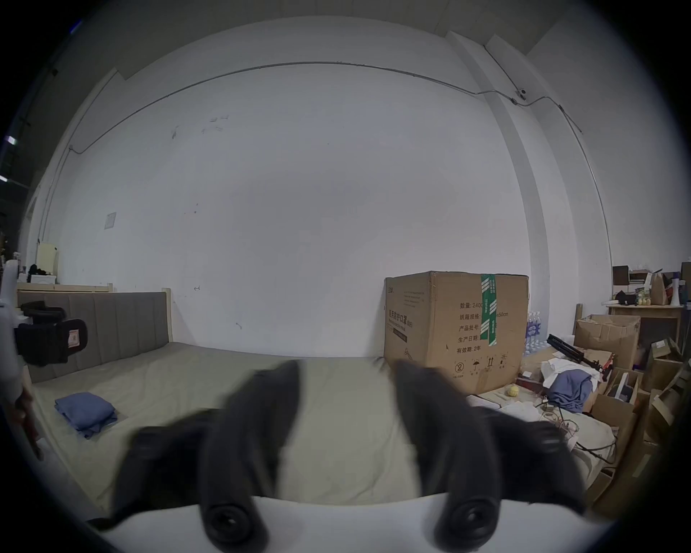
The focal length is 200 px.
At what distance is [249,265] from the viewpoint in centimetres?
120.1

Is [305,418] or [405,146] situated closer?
[305,418]

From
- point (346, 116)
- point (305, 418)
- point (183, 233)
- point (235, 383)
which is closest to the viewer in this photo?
point (305, 418)

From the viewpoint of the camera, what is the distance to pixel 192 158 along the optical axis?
119.6 cm

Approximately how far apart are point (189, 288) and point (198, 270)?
0.151 m

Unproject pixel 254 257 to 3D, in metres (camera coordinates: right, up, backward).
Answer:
(-0.570, 0.120, -1.207)

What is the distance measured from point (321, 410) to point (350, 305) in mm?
711

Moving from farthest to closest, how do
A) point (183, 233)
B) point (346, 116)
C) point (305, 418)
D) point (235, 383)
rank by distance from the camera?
point (346, 116)
point (183, 233)
point (235, 383)
point (305, 418)

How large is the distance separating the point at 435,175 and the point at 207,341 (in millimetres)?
2032

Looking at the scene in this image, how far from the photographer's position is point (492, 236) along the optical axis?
135.8cm

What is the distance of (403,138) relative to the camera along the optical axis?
1332 millimetres

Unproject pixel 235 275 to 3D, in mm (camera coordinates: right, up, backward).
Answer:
(-702, 9, -1190)

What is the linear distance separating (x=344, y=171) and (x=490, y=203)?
123.4 cm

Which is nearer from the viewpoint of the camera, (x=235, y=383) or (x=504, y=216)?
(x=235, y=383)

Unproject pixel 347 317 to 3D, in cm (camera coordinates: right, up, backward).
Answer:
(1.2, -24.4, -123.4)

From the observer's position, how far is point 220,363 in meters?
0.900

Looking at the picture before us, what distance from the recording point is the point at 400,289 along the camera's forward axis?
979 mm

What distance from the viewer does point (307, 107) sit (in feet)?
4.232

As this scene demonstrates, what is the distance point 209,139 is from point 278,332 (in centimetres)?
165.7

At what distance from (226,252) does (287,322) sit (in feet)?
2.007

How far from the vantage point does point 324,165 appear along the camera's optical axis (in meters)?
1.273

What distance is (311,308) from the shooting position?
1219 millimetres

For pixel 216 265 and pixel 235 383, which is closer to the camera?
pixel 235 383
